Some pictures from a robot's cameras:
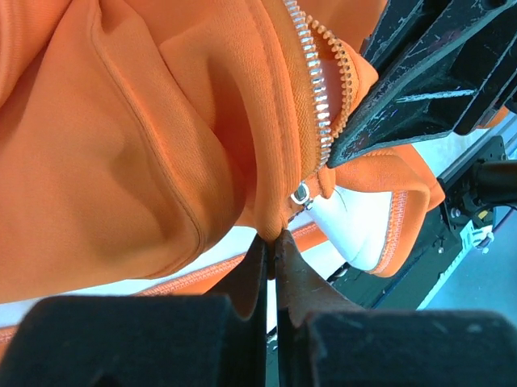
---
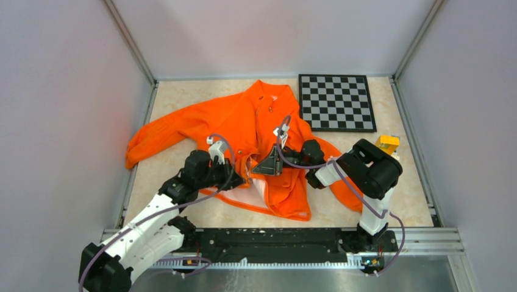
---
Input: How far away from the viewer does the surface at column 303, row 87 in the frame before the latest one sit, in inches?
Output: Its depth is about 4.3in.
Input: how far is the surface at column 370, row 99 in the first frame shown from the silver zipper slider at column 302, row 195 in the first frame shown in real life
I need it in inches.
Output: Roughly 1.8in.
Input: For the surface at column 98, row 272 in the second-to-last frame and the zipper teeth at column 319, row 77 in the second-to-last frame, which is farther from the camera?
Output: The more distant is the surface at column 98, row 272 in the second-to-last frame.
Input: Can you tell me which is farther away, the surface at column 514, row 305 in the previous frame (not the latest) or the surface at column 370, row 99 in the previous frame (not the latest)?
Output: The surface at column 514, row 305 in the previous frame (not the latest) is more distant.
